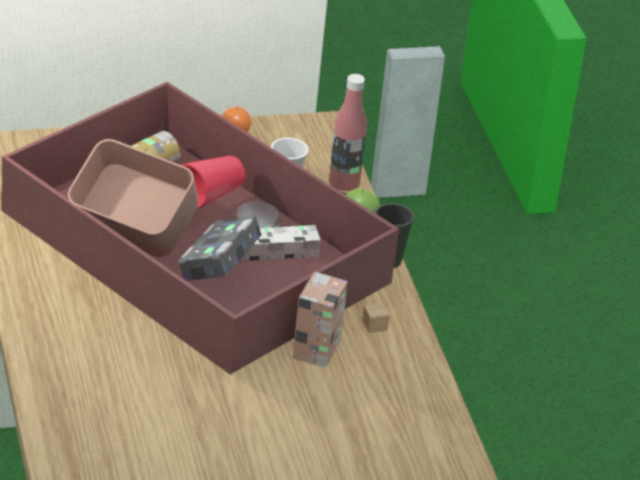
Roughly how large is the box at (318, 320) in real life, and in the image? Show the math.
True span ~ 15.2 cm
Edges: (314, 364), (324, 275)
Apparent span = sqrt((324 - 314)**2 + (364 - 275)**2) = 90 px
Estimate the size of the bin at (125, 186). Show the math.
True span ~ 21.1 cm
Edges: (85, 162), (187, 223)
Apparent span = sqrt((187 - 85)**2 + (223 - 162)**2) = 119 px
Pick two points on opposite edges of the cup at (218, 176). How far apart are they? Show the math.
True span ~ 9.4 cm
Edges: (195, 185), (243, 168)
Apparent span = sqrt((243 - 195)**2 + (185 - 168)**2) = 51 px
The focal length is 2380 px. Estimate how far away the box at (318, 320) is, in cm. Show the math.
Distance from the camera = focal length * true span / apparent span = 2380 * 15.2 / 90 = 402.0 cm
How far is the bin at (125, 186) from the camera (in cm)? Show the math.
Distance from the camera = focal length * true span / apparent span = 2380 * 21.1 / 119 = 422.0 cm
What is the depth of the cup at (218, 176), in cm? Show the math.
Distance from the camera = focal length * true span / apparent span = 2380 * 9.4 / 51 = 438.7 cm
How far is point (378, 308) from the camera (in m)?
4.12
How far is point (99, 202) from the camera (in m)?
4.24
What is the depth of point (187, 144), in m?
4.50
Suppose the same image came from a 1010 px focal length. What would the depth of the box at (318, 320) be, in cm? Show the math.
Distance from the camera = focal length * true span / apparent span = 1010 * 15.2 / 90 = 170.6 cm
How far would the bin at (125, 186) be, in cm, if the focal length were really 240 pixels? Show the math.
Distance from the camera = focal length * true span / apparent span = 240 * 21.1 / 119 = 42.6 cm
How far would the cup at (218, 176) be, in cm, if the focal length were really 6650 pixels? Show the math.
Distance from the camera = focal length * true span / apparent span = 6650 * 9.4 / 51 = 1225.7 cm
